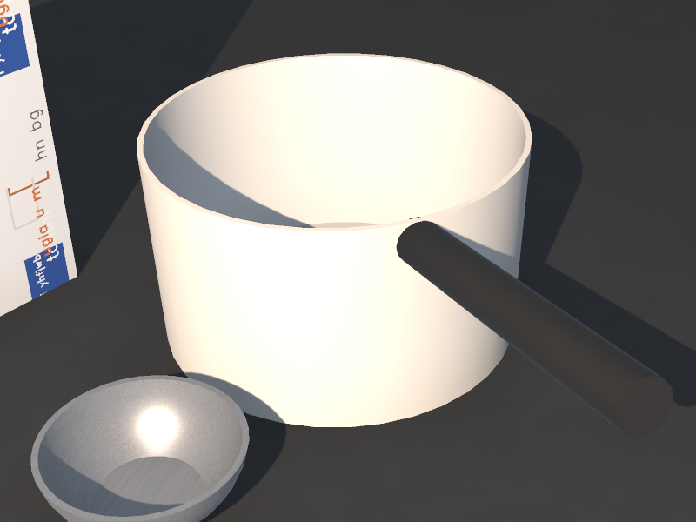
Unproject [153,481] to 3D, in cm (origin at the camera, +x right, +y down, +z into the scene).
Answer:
(-9.0, 10.2, 53.0)

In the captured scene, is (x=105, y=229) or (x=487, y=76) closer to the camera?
(x=105, y=229)

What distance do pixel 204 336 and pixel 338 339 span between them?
0.07 metres

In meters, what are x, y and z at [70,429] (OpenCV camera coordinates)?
(-0.129, 0.078, 0.530)

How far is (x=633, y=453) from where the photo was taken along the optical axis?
1.789 feet

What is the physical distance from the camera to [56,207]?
65.3 cm

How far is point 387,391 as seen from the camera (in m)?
0.56

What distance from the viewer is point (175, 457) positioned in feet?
1.78

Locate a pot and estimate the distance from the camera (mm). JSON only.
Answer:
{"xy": [359, 286], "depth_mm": 518}

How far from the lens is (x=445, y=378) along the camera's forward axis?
568mm

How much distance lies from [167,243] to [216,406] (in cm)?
8.3

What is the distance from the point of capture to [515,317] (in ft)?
1.38

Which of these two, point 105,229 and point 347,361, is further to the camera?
point 105,229

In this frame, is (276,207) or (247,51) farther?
(247,51)

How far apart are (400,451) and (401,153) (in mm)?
209

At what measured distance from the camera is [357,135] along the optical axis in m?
0.69

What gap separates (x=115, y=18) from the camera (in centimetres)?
104.3

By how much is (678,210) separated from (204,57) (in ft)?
1.40
